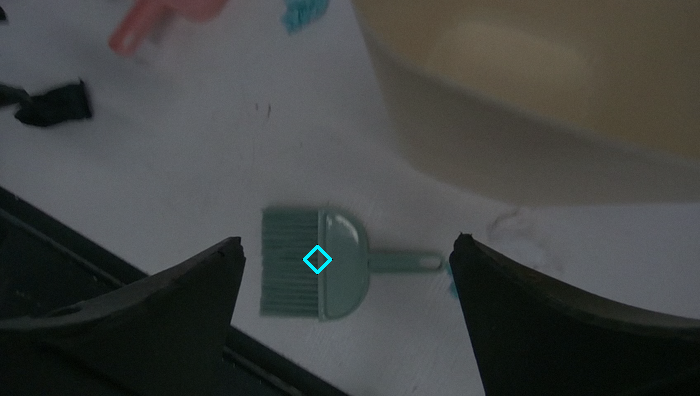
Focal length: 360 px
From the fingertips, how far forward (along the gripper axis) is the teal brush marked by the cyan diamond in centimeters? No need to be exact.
Still 12 cm.
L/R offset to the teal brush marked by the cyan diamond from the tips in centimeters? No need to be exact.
Approximately 3 cm to the left.
